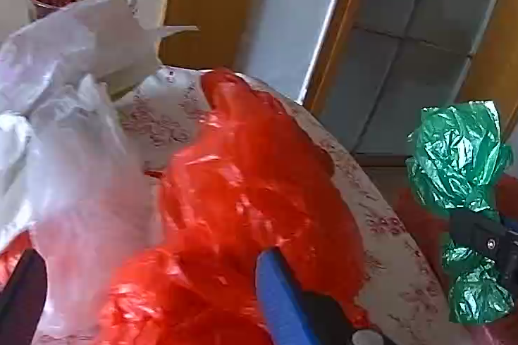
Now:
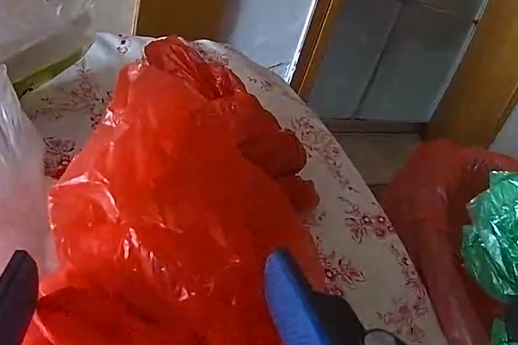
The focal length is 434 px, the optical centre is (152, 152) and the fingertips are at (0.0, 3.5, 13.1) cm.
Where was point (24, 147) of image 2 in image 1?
[127, 150]
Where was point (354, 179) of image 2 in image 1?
[371, 190]
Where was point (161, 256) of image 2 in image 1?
[267, 217]
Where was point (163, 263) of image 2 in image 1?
[267, 222]
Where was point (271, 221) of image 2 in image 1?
[331, 198]
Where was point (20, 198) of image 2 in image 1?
[129, 189]
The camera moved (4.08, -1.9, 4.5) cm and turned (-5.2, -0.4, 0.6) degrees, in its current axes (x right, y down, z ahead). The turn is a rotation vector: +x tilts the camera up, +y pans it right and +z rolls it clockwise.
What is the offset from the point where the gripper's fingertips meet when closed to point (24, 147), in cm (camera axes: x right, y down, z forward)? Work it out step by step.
Same point in image 1: (127, 150)
Lens distortion: small
Without the rotation = (127, 150) rotated by (5.2, 0.4, -0.6) degrees = (130, 111)
Parallax in x = 130 - 24 = 106 px
Pixels from centre = 130 - 152 = -22 px
Depth = (focal length * move right - pixels from centre * move ahead) / parallax = (434 * 4.08 - (-22) * 4.5) / 106 = (1770.72 - (-99)) / 106 = 1869.72 / 106 = 17.6 cm
Right of the camera = (x - centre x) * depth / focal length = (24 - 152) * 17.6 / 434 = -5.2 cm
Down from the camera = (y - centre y) * depth / focal length = (147 - 152) * 17.6 / 434 = -0.2 cm
From the fingertips = (right, down, depth) - fingertips = (-5.2, -0.2, 17.6) - (0.0, 3.5, 13.1) = (-5.2, -3.7, 4.5) cm
If I closed now, would that point be between the fingertips? no
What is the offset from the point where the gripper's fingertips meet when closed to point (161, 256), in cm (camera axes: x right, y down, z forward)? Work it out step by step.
Same point in image 1: (267, 217)
Lens distortion: small
Without the rotation = (267, 217) rotated by (5.2, 0.4, -0.6) degrees = (270, 176)
Parallax in x = 270 - 161 = 109 px
Pixels from centre = 270 - 152 = 118 px
Depth = (focal length * move right - pixels from centre * move ahead) / parallax = (434 * 4.08 - 118 * 4.5) / 109 = (1770.72 - 531) / 109 = 1239.72 / 109 = 11.4 cm
Right of the camera = (x - centre x) * depth / focal length = (161 - 152) * 11.4 / 434 = 0.2 cm
Down from the camera = (y - centre y) * depth / focal length = (256 - 152) * 11.4 / 434 = 2.7 cm
From the fingertips = (right, down, depth) - fingertips = (0.2, 2.7, 11.4) - (0.0, 3.5, 13.1) = (0.2, -0.8, -1.7) cm
If I closed now, would that point be between the fingertips? maybe
